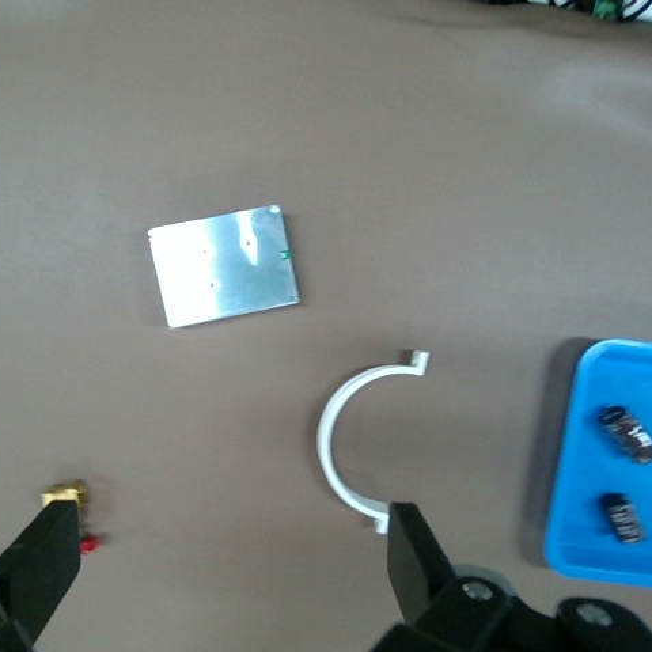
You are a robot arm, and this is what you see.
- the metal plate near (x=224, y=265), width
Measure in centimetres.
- 13.3 cm.
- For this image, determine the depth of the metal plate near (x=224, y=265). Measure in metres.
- 0.518 m.
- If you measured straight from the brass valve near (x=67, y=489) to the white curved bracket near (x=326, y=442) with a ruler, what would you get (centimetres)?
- 27.6 cm.
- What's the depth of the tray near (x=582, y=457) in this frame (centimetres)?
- 58.4 cm.
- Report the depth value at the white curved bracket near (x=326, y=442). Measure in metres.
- 0.551 m.
